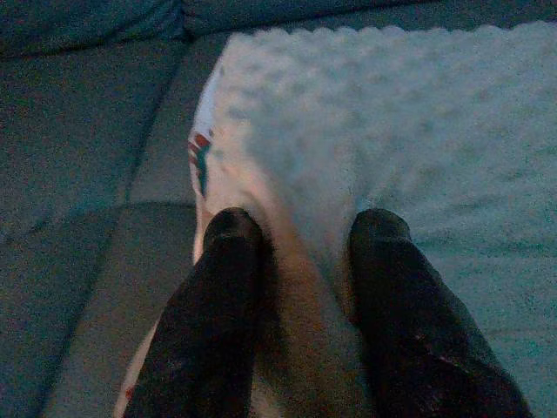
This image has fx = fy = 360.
1. For pixel (325, 124) and pixel (324, 179), which is farther from the camera? Answer in JSON.
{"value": "pixel (325, 124)"}
2. distance camera pixel (430, 150)
Report lengths in metres. Round it. Answer in JSON.
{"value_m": 0.12}
3. Which is at less depth: pixel (328, 397) or pixel (453, 241)? Answer in JSON.
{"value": "pixel (328, 397)"}
4. Distance between pixel (325, 124) and pixel (423, 192) please
Report lengths in metres. Round it. Answer in JSON.
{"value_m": 0.04}
5. Say the depth of pixel (423, 192). Report lengths in metres. Round it. Answer in JSON.
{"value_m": 0.11}
